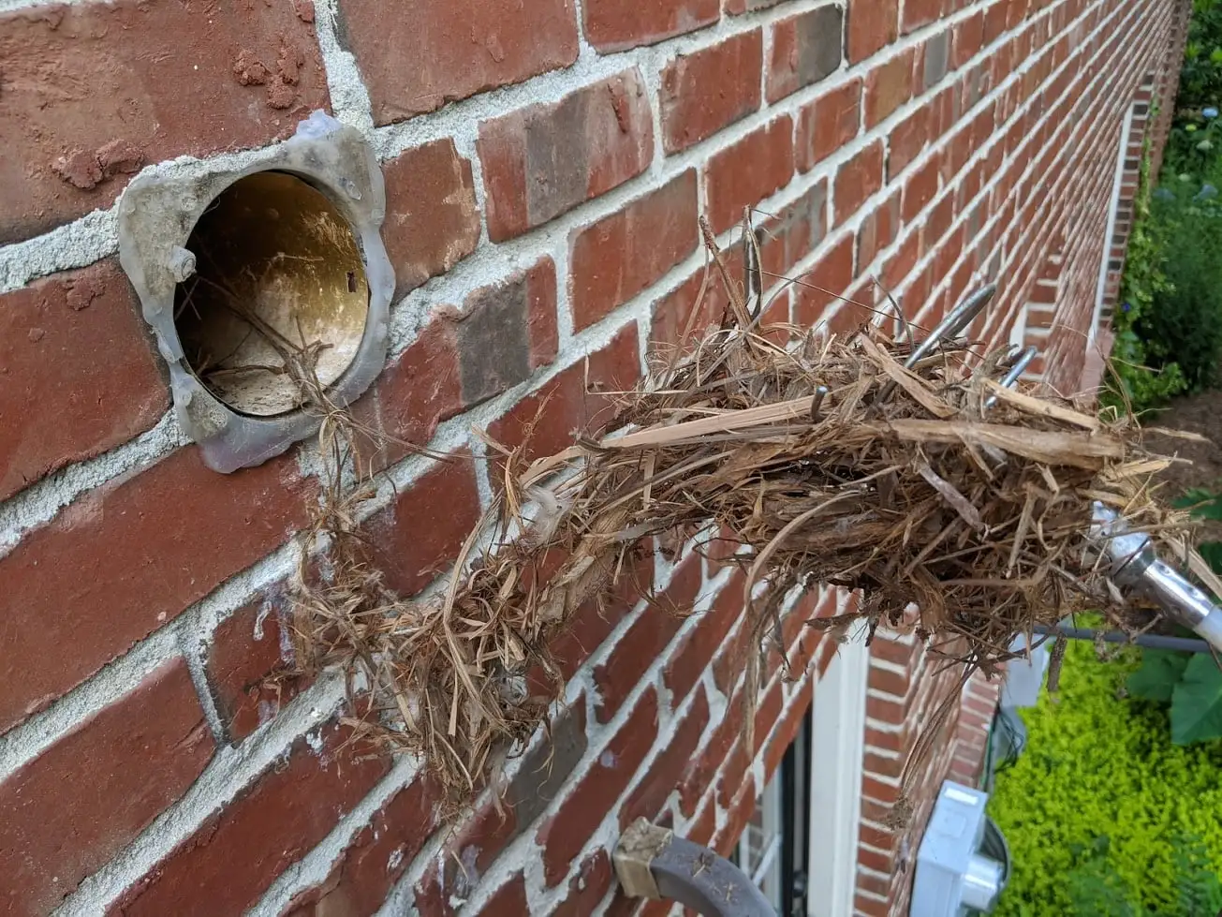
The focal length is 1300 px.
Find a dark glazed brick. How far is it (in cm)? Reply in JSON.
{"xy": [564, 153], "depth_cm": 67.4}
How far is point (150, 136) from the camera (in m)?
0.47
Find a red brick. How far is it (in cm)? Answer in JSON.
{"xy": [596, 789], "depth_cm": 84.6}
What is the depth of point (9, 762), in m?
0.47
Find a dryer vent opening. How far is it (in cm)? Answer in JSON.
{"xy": [272, 293], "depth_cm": 55.7}
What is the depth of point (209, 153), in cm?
49.4
